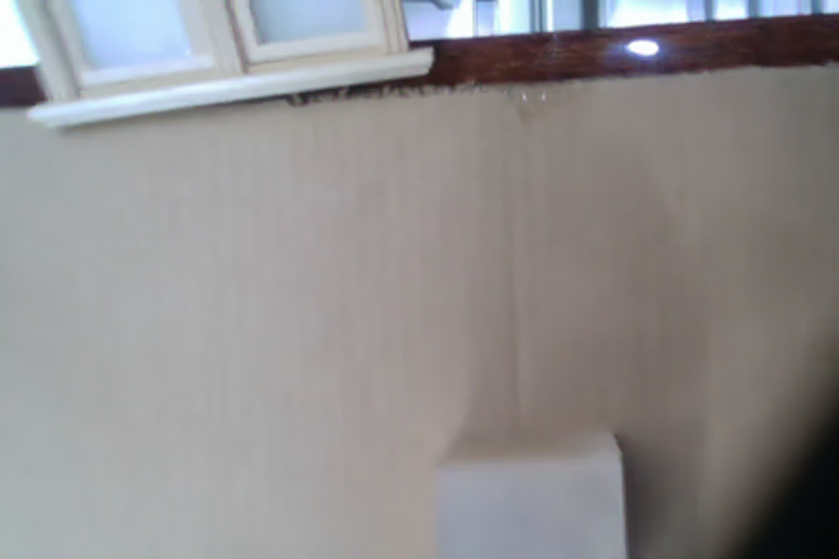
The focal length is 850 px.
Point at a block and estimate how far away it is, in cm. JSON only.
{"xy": [530, 508], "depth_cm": 25.4}
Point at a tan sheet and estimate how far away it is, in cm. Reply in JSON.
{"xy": [278, 340], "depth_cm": 32.1}
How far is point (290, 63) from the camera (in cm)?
30.9
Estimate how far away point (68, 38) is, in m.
0.309
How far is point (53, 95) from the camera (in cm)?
31.0
